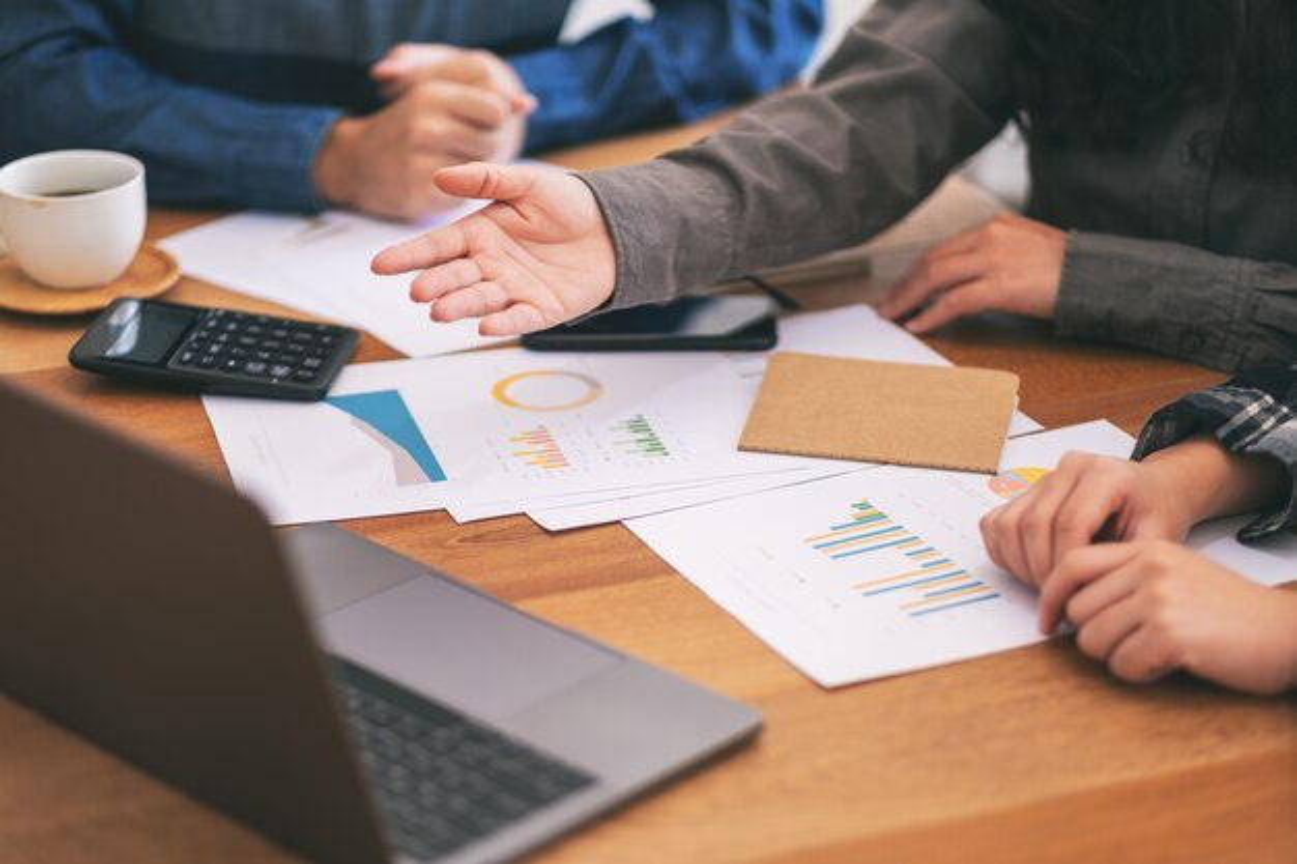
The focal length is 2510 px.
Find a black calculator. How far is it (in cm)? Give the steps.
Position in the image: (214, 351)
Edges: (77, 340), (349, 359)
Size in the image = √((349 - 77)² + (359 - 340)²) = 273 px
True size ≈ 16.0 cm
Distance from the camera = focal length · true size / size in the image = 2510 · 16.0 / 273 = 147.1 cm
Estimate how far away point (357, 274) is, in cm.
163.0
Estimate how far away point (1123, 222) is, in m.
1.591
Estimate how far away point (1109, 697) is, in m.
1.194
